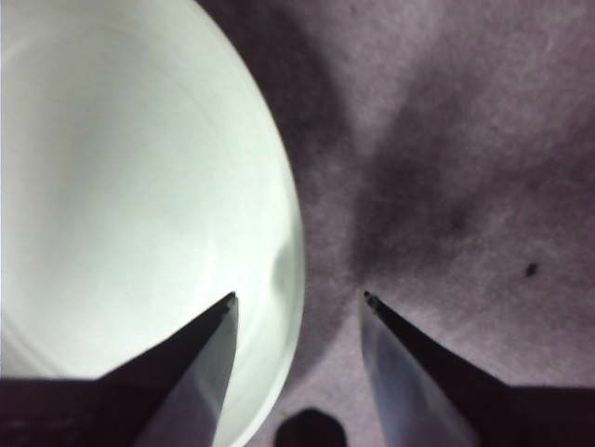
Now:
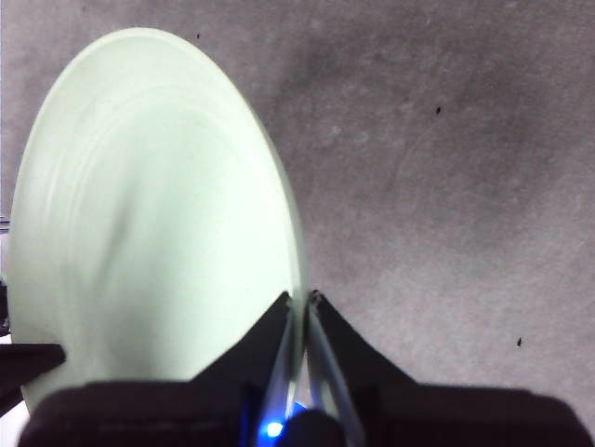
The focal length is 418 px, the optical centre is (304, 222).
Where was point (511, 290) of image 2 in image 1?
out of view
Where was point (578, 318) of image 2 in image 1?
out of view
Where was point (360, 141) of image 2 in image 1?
[343, 285]
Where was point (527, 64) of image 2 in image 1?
out of view
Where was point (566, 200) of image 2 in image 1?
out of view
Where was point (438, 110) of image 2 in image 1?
[533, 268]
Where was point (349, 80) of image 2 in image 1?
[332, 151]
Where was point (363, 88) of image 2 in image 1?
[364, 176]
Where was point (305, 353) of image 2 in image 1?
on the gripper
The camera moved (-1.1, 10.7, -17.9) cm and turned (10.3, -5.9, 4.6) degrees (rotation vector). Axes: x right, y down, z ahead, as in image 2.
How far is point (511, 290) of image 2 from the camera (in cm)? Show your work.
Match in image 1: out of view, so can't triangulate
Depth by eye ≈ 28.2 cm
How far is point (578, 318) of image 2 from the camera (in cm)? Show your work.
Match in image 1: out of view, so can't triangulate
Depth by eye ≈ 26.8 cm
